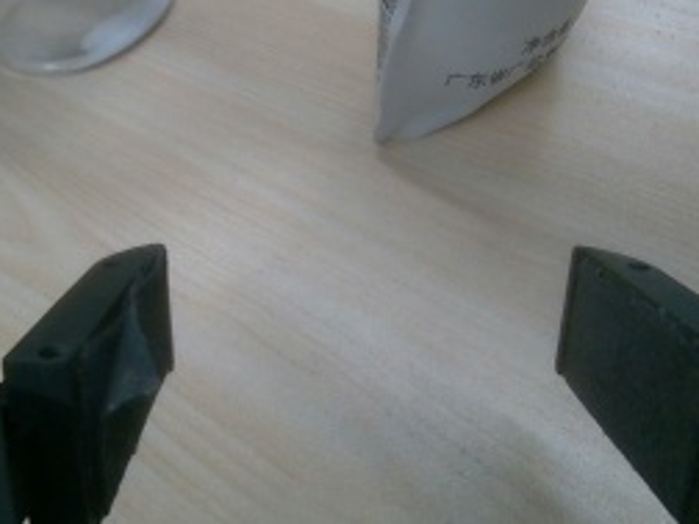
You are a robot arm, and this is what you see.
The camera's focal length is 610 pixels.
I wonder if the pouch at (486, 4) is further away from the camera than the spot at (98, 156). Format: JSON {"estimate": false}
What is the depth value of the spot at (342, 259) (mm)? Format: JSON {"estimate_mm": 161}
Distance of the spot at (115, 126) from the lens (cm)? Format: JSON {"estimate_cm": 19.7}
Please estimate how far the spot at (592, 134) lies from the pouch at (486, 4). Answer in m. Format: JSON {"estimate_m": 0.055}
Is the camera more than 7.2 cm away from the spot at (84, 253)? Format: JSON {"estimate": true}
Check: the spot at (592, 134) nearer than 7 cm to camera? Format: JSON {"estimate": false}
